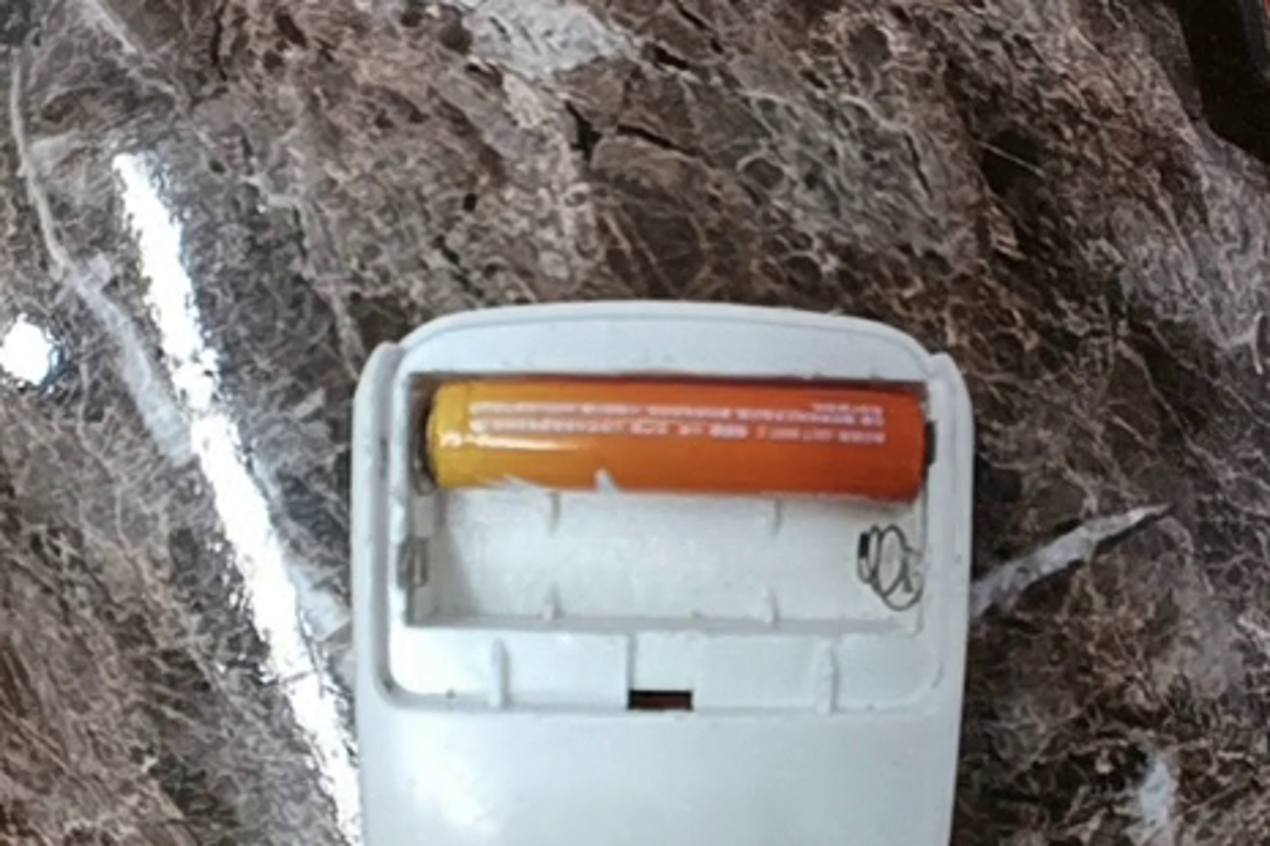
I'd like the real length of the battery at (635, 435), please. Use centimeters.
4.2 centimeters
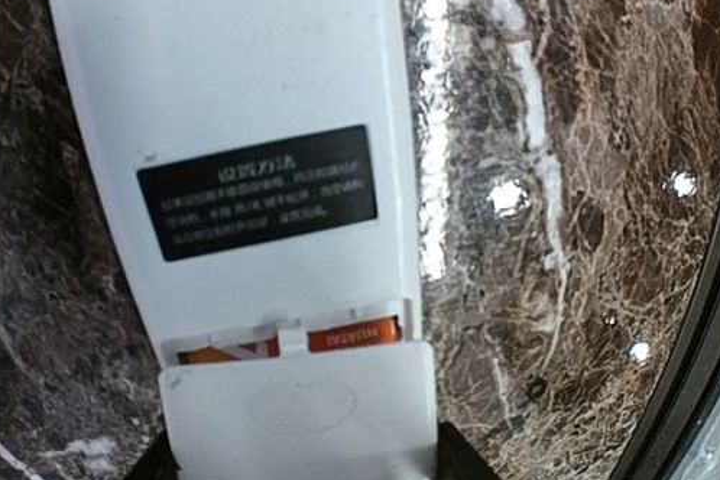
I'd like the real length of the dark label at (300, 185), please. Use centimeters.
3.6 centimeters
